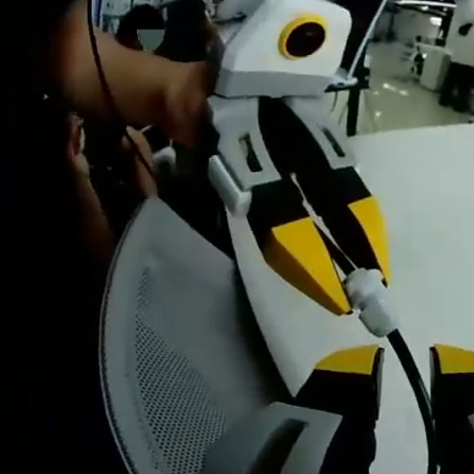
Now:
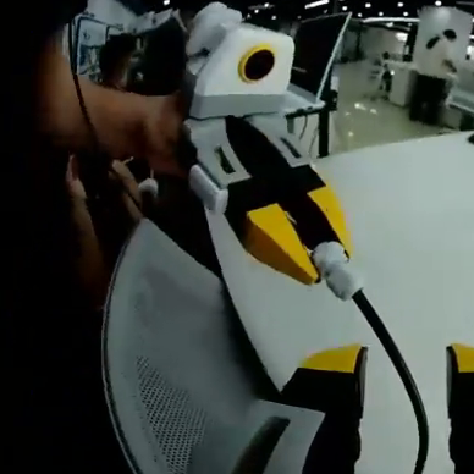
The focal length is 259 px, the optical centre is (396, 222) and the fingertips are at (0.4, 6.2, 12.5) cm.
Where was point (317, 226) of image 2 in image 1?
[354, 246]
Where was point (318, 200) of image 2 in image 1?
[359, 215]
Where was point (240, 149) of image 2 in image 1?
[271, 140]
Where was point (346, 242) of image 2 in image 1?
[384, 263]
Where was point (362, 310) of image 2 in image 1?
[392, 343]
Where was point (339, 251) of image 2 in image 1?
[377, 279]
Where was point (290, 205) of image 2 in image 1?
[324, 213]
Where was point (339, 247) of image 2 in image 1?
[377, 275]
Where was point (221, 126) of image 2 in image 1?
[253, 108]
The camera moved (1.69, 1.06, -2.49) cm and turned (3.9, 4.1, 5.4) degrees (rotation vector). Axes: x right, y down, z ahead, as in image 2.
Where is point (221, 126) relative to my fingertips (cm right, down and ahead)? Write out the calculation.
In image 1: (253, 108)
Lens distortion: too large to triangulate
Depth ≈ 13.4 cm
Right of the camera ≈ -11.6 cm
Down from the camera ≈ -6.4 cm
Offset = (right, down, depth) − fingertips = (-11.6, -6.4, 13.4) − (0.4, 6.2, 12.5) = (-12.0, -12.6, 0.9) cm
Between the fingers? no
